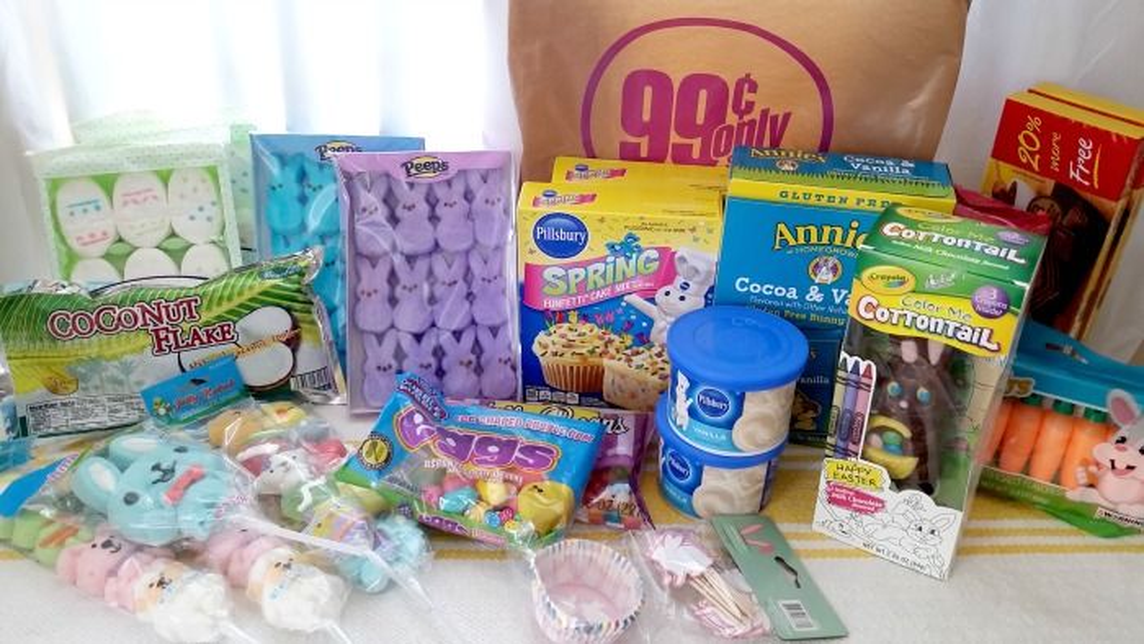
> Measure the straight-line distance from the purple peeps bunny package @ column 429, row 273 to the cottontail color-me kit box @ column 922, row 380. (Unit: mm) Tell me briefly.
Around 348 mm.
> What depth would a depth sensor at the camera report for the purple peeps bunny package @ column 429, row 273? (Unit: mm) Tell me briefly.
Its depth is about 1046 mm.
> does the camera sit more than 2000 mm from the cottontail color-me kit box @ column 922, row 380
no
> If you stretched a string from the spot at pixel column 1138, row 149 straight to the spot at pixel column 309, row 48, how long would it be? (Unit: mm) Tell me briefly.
Roughly 569 mm in a straight line.
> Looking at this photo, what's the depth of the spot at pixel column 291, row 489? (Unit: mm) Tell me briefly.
Its depth is about 960 mm.
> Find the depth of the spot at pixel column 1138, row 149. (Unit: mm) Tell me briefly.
About 967 mm from the camera.
